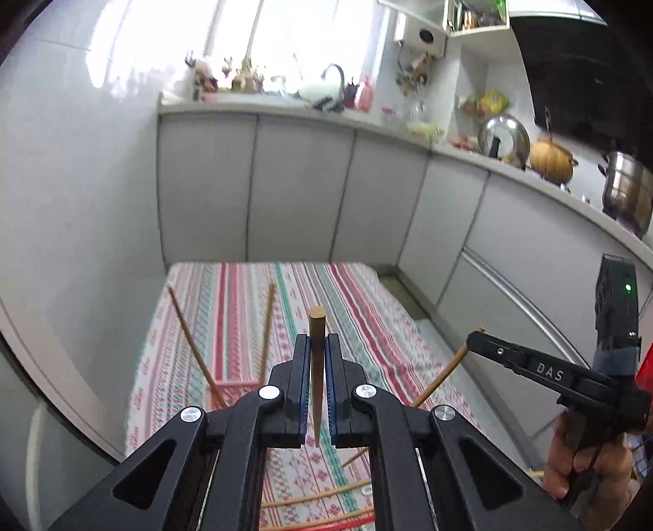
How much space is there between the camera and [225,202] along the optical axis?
0.973 m

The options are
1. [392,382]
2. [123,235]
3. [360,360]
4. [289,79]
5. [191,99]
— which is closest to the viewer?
[392,382]

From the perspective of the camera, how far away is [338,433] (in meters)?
0.062

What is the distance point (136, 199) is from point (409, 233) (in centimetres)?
124.8

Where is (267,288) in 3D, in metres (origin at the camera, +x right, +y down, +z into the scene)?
(-0.144, 0.057, 0.615)

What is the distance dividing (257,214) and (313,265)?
0.441 m

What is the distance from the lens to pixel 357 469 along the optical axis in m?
0.276

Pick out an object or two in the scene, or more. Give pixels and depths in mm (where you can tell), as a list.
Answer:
- dark brown wooden chopstick (317, 370): 122 mm
- red utensil (326, 529)
- striped tablecloth (359, 312): 603 mm
- pink basket (232, 389): 273 mm

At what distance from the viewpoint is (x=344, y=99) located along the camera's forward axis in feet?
4.474

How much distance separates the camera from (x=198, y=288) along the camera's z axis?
1.824ft

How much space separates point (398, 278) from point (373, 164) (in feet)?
2.188

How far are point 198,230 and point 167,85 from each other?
664mm

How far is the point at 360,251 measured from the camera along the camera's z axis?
1.291m

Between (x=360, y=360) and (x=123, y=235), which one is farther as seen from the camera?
(x=123, y=235)

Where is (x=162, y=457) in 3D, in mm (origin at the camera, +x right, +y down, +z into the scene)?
(-46, 53, 45)

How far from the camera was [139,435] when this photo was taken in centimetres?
22.9

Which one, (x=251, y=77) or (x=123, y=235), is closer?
(x=123, y=235)

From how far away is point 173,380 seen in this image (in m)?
0.336
